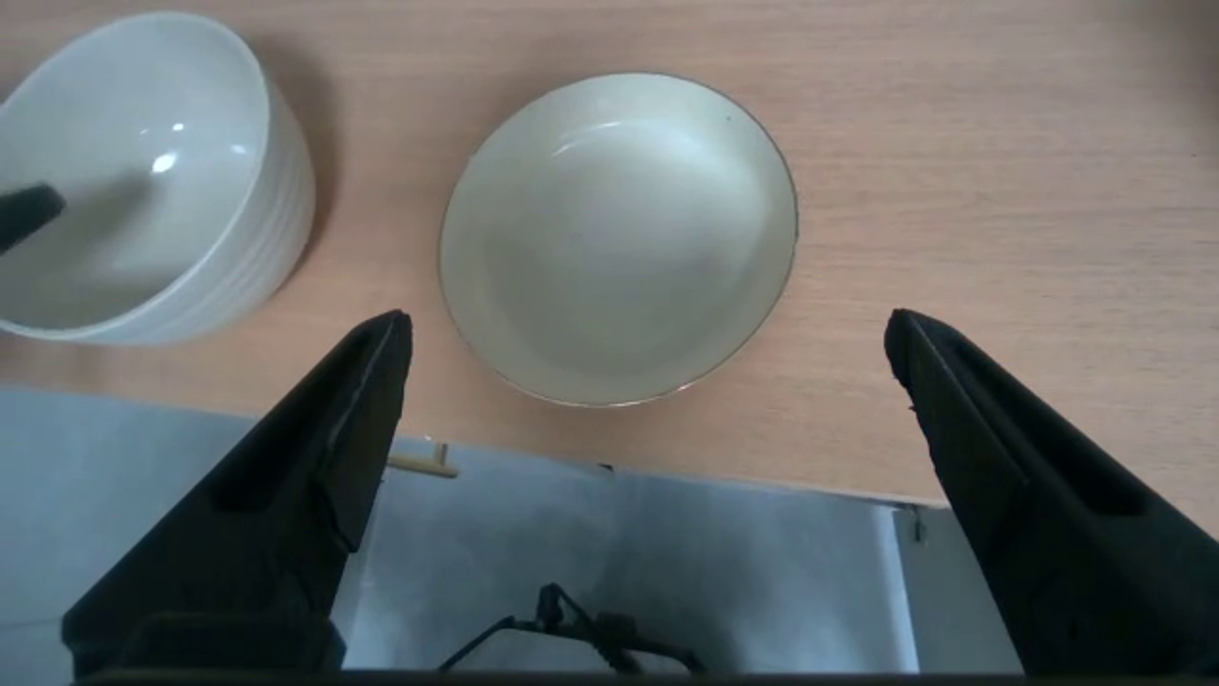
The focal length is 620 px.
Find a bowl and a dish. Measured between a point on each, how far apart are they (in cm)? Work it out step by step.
Bowl: pixel (134, 181), depth ≈ 30.3 cm
Dish: pixel (619, 239), depth ≈ 24.6 cm
Gap in the image plane ≈ 24.0 cm
Depth gap = 30.3 − 24.6 = 5.7 cm
Distance = √(gap in the image plane² + depth gap²) = √(24.0² + 5.7²) = 24.7 cm
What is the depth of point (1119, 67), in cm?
22.9
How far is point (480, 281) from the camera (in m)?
0.25
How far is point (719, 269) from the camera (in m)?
0.23
